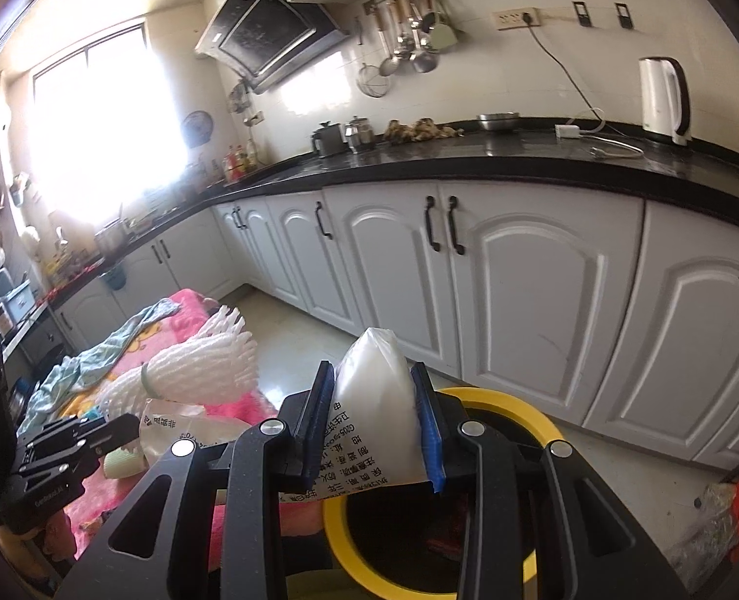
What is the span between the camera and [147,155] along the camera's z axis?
1604 mm

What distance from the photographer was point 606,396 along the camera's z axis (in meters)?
0.49

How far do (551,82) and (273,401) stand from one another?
1.55 meters

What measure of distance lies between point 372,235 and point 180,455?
0.75 metres

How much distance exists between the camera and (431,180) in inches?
21.93

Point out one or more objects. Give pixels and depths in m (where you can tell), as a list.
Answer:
- blanket [189, 308]: 0.664 m
- bin [497, 401]: 0.328 m
- foam net [204, 362]
- printed plastic bag [375, 396]: 0.098 m

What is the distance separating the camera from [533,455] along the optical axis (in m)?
0.07

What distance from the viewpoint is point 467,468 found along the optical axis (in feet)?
0.22

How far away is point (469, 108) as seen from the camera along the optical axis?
87.2 centimetres

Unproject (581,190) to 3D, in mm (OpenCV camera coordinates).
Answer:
(330, -170, 357)

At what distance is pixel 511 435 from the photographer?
317mm

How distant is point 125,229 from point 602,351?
2230 millimetres

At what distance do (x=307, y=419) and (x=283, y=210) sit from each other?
1.07 metres

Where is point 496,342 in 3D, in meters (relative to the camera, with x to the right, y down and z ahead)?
(0.307, 0.104, 0.676)

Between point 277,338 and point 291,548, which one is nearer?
point 291,548

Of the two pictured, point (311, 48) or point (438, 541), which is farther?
point (311, 48)

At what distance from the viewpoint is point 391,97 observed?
105.3cm

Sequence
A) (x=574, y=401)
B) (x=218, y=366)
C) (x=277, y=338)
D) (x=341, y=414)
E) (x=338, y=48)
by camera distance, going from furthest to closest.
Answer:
1. (x=277, y=338)
2. (x=338, y=48)
3. (x=574, y=401)
4. (x=218, y=366)
5. (x=341, y=414)
